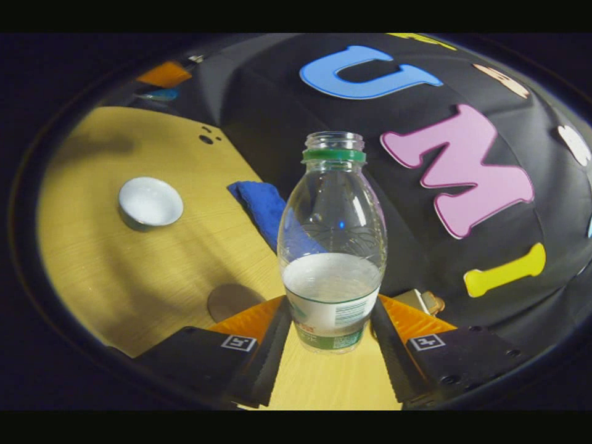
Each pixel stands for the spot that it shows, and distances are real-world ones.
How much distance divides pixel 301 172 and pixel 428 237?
411 millimetres

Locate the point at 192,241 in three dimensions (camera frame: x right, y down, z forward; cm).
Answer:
(-14.3, 2.5, 22.0)

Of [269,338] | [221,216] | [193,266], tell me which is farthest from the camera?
[221,216]

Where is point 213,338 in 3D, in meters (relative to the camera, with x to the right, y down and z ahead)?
(-0.046, 0.063, 0.067)

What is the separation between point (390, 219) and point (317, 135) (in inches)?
16.78

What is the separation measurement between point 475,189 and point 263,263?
1.740ft

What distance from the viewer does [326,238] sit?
89 millimetres

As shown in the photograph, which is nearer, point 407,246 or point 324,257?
point 324,257

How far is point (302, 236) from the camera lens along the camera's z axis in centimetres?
9.4

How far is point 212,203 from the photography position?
306mm

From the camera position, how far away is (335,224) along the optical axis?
88 mm

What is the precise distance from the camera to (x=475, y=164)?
0.266m

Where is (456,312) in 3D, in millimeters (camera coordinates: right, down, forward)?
(575, 377, 398)

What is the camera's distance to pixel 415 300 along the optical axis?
43.7 centimetres

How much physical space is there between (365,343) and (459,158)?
0.579 metres

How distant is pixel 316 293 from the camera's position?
0.095 meters

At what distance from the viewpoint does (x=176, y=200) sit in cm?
23.1

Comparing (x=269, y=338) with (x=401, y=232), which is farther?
(x=401, y=232)

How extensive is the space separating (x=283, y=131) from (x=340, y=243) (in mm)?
525

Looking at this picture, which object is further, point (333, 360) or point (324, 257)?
point (333, 360)

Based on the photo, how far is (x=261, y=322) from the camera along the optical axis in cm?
9.7

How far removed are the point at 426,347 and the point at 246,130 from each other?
665 millimetres

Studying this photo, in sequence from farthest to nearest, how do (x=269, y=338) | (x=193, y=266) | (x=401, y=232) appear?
(x=401, y=232), (x=193, y=266), (x=269, y=338)
